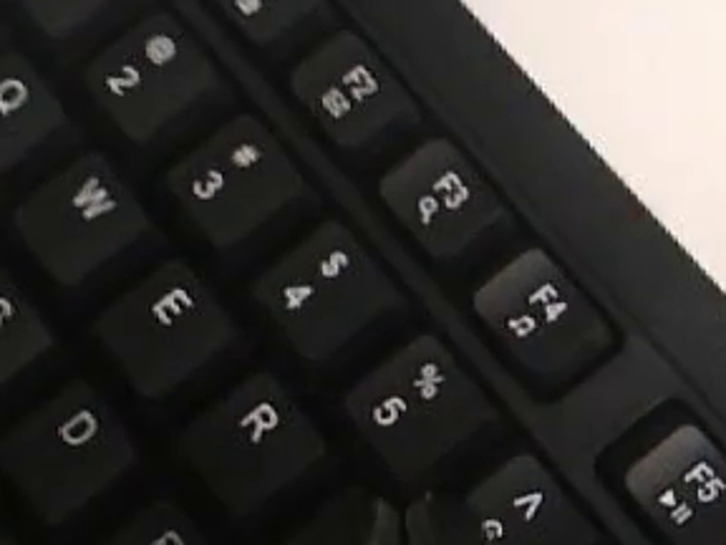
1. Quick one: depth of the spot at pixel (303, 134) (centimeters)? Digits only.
16.3
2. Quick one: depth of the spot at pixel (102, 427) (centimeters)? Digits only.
15.7
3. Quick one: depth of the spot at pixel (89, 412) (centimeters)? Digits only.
15.8
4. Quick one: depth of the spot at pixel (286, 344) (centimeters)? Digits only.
15.7
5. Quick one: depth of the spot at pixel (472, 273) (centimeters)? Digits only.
15.6
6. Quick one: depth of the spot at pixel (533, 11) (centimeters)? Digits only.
18.4
